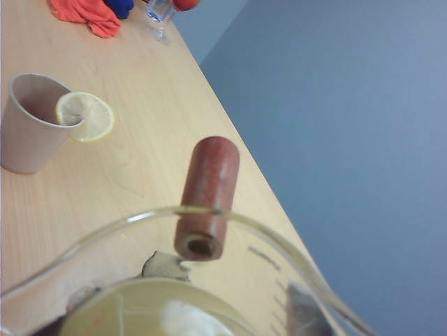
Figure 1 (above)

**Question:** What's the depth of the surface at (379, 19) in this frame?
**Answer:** 160.3 centimetres

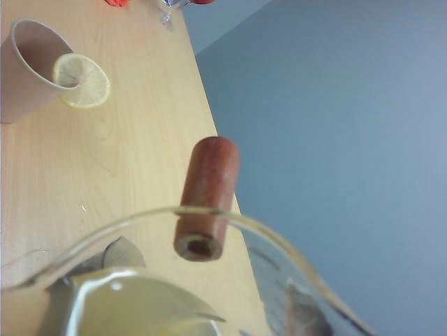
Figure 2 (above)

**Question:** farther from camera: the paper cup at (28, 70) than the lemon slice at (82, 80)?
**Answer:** Nope

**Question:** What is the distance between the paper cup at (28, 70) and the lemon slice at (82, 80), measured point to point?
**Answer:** 5.6 centimetres

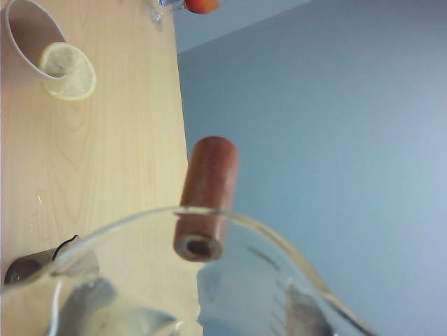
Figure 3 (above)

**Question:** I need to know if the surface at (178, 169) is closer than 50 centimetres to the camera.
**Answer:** Nope

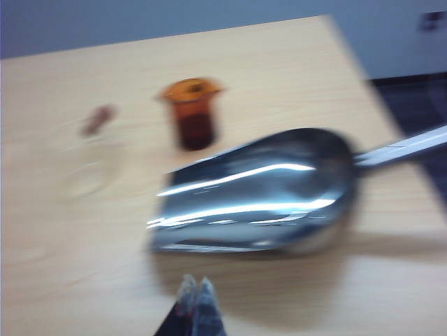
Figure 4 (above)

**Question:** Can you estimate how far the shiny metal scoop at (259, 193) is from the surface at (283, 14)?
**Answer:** 163.5 centimetres

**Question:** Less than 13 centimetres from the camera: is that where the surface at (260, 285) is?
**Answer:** Nope

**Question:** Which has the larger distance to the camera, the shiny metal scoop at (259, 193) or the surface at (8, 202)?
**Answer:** The surface at (8, 202)

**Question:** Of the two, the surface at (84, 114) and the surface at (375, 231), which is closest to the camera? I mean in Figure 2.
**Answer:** The surface at (84, 114)

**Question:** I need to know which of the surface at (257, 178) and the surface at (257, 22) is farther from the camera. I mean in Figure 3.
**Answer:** The surface at (257, 22)

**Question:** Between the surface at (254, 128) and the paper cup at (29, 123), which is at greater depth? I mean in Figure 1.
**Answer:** The surface at (254, 128)

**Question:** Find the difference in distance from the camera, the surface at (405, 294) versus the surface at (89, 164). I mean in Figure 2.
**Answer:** 93.3 centimetres

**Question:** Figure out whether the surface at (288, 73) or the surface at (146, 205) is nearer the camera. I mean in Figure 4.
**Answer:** The surface at (146, 205)

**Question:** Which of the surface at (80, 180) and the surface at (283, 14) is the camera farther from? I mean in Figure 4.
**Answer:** The surface at (283, 14)

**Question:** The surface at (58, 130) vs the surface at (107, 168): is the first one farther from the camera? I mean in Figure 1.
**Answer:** Nope

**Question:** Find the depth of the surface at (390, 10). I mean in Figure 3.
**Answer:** 189.6 centimetres

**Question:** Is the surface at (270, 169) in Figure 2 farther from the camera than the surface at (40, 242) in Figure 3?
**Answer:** Yep

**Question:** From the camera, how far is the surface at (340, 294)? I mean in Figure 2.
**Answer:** 148.3 centimetres

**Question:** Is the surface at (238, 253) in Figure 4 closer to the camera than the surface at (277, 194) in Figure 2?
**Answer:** Yep

